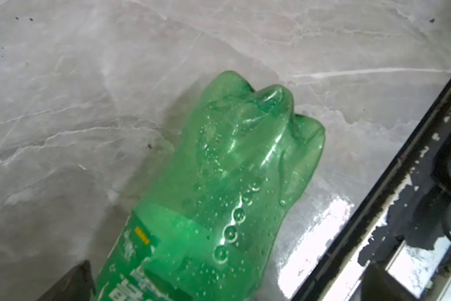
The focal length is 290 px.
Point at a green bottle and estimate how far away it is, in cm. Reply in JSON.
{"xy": [182, 270], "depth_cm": 10.0}
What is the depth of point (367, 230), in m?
0.165
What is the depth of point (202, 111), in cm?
12.3
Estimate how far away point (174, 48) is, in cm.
18.7
